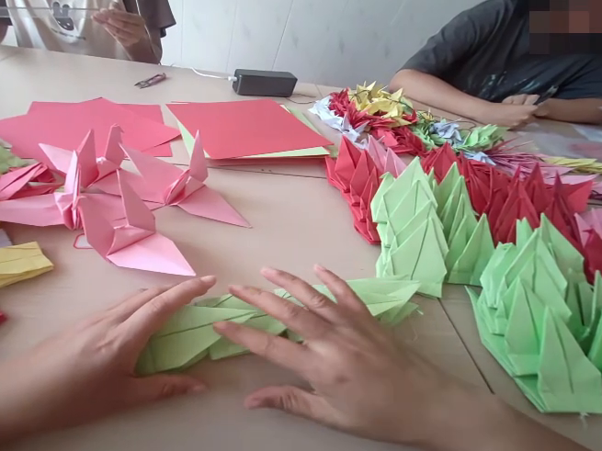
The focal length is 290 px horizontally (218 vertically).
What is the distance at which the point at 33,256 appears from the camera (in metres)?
0.21

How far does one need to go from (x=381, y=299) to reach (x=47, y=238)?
1.069 ft

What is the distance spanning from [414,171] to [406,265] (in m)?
0.14

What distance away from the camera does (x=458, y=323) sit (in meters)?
0.33

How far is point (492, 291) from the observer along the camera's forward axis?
1.092 ft

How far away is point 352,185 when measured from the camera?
16.14 inches

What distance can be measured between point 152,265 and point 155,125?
1.196 ft

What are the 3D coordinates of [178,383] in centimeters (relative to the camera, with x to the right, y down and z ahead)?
(-8.0, 13.8, 17.4)

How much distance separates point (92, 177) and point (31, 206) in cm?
7.6

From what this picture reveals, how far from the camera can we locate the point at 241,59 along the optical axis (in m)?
1.50

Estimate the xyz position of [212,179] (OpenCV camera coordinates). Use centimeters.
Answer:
(-12.5, -8.6, 39.0)

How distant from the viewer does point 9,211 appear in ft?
0.69

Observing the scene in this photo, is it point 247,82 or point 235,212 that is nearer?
point 235,212

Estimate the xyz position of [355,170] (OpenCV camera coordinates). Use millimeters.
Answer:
(66, -97, 423)

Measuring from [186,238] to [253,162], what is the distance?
20.8cm

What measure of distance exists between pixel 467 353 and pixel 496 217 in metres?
0.21

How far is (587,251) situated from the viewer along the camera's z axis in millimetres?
406

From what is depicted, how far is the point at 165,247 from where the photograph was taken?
0.24m

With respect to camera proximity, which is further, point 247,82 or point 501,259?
point 247,82

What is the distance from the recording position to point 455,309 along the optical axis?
0.34 meters
